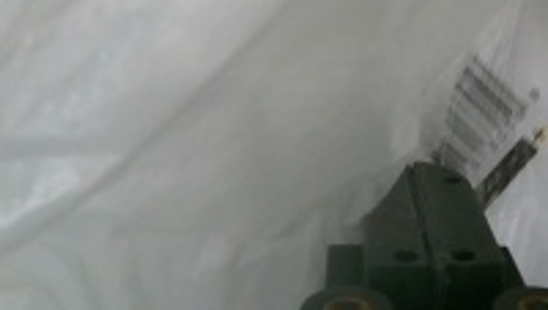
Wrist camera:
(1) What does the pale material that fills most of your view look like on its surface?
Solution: It is smooth and slightly shiny, with soft creases and folds.
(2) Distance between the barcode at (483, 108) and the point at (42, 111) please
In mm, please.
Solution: Straight line: 94 millimeters.
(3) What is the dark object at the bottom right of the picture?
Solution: Your gripper
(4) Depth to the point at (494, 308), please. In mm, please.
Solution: Close to 68 millimeters.
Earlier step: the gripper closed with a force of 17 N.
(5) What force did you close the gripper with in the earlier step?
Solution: The gripper closed with a force of 17 N.
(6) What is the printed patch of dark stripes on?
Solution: The pale, wrinkled plastic-like material
